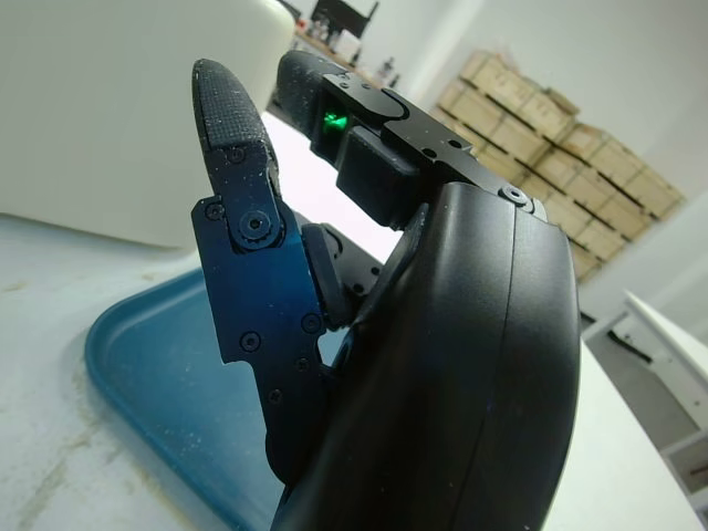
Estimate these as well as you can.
Q: How far away does the surface at 571,52 sit from the point where this was shot? Answer in a sentence.
A: From the viewpoint of this photo, the surface at 571,52 is 247cm away.
Q: What is the direct line distance between the surface at 571,52 and the surface at 318,403? Answer in a sentence.
A: The surface at 571,52 and the surface at 318,403 sit about 336cm from each other.
Q: Which is nearest the camera out of the surface at 627,47 and the surface at 318,403? Answer in a sentence.
A: In this photo, of the surface at 627,47 and the surface at 318,403, the one closer to the camera is the surface at 318,403.
Q: Let me check the distance from the surface at 245,270 to the surface at 627,47. Answer in a sentence.
A: In the real scene, the surface at 245,270 and the surface at 627,47 are separated by 347cm, point to point.
Q: Say the depth of the surface at 611,225. Answer in a sentence.
A: The distance from the camera to the surface at 611,225 comes out to 272cm.
Q: How much distance separates the camera from the surface at 106,32? Answer in a sentence.
A: The z-distance from the camera to the surface at 106,32 is 16cm.
